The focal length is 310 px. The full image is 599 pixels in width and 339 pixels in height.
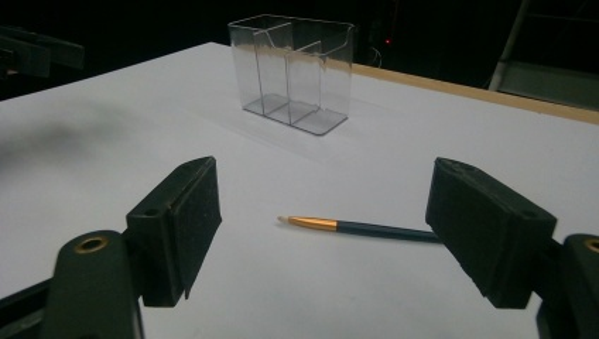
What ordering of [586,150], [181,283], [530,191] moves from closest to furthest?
[181,283] → [530,191] → [586,150]

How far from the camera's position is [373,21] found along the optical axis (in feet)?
6.059

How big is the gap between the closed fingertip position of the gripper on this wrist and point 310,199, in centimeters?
13.9

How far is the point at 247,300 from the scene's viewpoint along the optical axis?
0.182 metres

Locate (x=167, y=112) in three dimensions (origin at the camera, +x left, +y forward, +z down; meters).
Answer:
(0.167, 0.391, -0.074)

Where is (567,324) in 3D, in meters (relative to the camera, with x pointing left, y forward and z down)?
(-0.054, 0.061, 0.031)

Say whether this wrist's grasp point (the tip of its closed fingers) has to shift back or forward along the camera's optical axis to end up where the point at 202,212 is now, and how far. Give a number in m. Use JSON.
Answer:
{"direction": "back", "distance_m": 0.025}

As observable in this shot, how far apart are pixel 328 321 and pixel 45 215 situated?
0.237m

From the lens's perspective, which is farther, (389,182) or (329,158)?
(329,158)

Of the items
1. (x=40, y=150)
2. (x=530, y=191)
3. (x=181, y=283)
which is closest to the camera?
(x=181, y=283)

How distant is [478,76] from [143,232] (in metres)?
1.918

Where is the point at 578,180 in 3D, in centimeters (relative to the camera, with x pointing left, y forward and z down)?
(-23.5, 25.6, 0.8)

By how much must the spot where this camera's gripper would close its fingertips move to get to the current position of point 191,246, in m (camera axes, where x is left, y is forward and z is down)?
(0.037, -0.033, 0.011)

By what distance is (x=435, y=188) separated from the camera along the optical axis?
0.097 metres

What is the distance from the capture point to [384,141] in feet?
1.039

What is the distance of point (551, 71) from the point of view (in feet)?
4.327

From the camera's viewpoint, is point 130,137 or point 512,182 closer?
point 512,182

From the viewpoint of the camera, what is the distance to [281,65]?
0.309 metres

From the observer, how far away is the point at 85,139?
1.119 ft

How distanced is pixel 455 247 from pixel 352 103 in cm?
31.9

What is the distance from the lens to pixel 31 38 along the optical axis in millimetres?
291

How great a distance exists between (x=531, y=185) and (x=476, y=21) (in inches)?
62.95

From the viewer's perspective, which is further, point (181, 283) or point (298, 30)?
point (298, 30)

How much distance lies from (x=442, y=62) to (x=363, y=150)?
1.516 m

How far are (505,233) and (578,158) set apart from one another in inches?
11.64

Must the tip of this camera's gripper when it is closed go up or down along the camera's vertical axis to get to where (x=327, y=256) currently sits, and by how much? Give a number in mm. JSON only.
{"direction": "down", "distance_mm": 49}

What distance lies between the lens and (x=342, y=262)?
0.201 metres
